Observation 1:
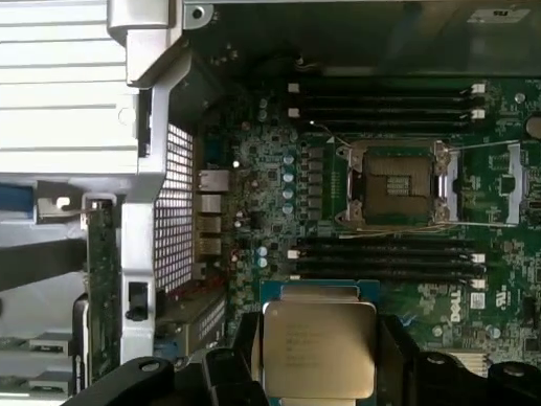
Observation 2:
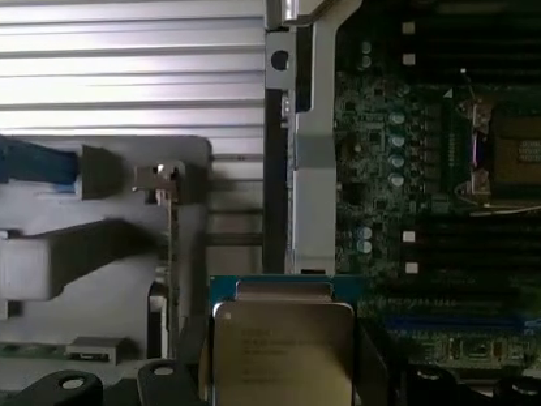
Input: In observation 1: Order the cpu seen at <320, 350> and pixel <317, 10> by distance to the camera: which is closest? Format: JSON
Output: {"value": "cpu seen at <320, 350>"}
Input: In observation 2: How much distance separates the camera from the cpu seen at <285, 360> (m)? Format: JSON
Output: {"value_m": 0.141}
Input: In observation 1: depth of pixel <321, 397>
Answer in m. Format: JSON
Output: {"value_m": 0.135}
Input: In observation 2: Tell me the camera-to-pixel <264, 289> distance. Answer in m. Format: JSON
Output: {"value_m": 0.146}
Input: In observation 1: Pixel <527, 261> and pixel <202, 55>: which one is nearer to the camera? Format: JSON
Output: {"value": "pixel <202, 55>"}
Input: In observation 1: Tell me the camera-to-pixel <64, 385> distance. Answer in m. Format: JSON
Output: {"value_m": 0.364}
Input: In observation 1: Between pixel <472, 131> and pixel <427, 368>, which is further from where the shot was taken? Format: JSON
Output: {"value": "pixel <472, 131>"}
